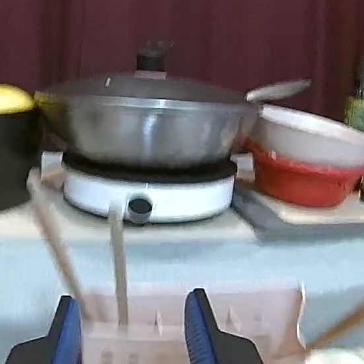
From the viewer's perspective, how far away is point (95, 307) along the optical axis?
0.968 feet

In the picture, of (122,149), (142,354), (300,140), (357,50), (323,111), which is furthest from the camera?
(323,111)

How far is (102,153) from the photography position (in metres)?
0.500

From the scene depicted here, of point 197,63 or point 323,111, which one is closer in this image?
point 197,63

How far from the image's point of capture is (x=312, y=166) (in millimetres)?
592

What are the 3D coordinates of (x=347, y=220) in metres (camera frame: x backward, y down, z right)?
(-0.612, 0.057, 0.265)

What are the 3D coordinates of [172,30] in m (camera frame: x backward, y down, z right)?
(-0.903, -0.353, -0.014)

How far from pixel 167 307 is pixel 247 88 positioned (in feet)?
2.540

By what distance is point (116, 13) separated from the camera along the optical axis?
854mm

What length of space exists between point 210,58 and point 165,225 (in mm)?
547

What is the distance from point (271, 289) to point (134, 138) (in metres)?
0.239

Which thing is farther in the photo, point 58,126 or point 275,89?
point 275,89

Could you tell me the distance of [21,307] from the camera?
0.414 metres

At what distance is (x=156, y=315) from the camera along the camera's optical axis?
1.046 ft

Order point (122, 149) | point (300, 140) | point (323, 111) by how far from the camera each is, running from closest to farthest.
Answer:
point (122, 149)
point (300, 140)
point (323, 111)

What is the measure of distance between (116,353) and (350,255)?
420mm

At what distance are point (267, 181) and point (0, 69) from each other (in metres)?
0.644

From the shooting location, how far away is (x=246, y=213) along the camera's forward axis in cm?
59.7

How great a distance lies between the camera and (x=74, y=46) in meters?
0.870

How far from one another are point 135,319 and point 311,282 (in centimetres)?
28.3

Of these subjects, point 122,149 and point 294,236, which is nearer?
point 122,149

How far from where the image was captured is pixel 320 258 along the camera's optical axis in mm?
546

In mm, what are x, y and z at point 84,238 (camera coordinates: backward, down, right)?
(-504, 72, -123)
